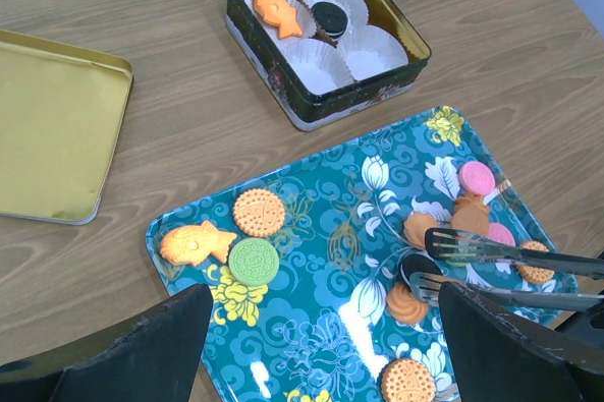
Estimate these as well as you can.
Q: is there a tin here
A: Yes
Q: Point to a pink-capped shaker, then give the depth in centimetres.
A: I can't answer that: there isn't a pink-capped shaker in the photo.
